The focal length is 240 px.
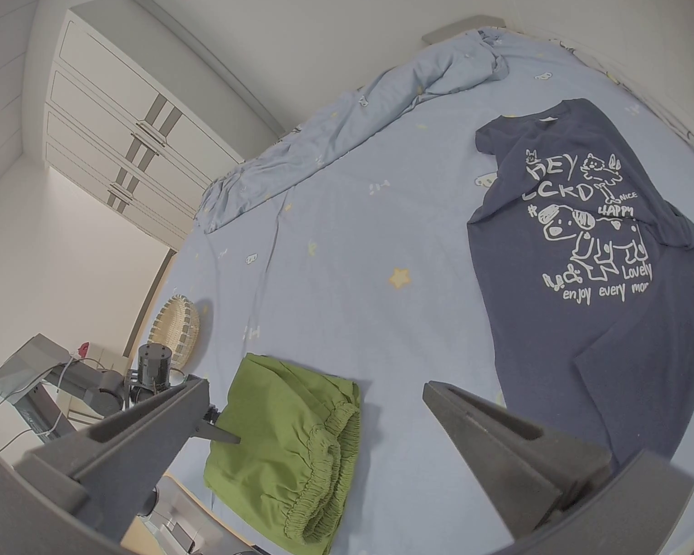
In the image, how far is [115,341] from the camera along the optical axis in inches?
88.43

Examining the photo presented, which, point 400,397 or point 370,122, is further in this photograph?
point 370,122

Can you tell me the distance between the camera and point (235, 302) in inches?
22.87

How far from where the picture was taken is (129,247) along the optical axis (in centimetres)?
252.8

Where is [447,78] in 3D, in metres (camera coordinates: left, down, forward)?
(-0.308, -0.560, 0.528)

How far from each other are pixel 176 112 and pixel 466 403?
5.308 ft

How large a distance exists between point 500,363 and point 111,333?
13.011 ft

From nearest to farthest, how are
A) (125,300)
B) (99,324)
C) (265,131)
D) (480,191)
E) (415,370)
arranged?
1. (415,370)
2. (480,191)
3. (265,131)
4. (99,324)
5. (125,300)

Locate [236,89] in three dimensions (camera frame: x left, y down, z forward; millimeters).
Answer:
(735, -1327, 1248)

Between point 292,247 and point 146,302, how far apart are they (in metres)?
3.639

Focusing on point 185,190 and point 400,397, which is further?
point 185,190

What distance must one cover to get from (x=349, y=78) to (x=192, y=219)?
165.9 cm

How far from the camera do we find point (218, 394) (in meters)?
0.444

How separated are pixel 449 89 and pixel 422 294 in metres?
0.613

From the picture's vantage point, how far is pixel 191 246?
109.7 cm

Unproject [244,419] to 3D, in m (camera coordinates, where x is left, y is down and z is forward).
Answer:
(0.158, 0.230, 0.323)

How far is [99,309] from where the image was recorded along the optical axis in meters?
2.118

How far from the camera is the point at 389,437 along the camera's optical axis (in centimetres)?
26.0

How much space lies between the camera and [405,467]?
0.764 ft

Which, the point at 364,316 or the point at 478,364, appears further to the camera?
the point at 364,316

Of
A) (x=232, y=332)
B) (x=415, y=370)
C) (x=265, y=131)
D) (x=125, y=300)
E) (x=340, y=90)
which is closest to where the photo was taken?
(x=415, y=370)

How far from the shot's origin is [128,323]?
97.42 inches

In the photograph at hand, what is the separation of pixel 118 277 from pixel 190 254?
277.9 centimetres
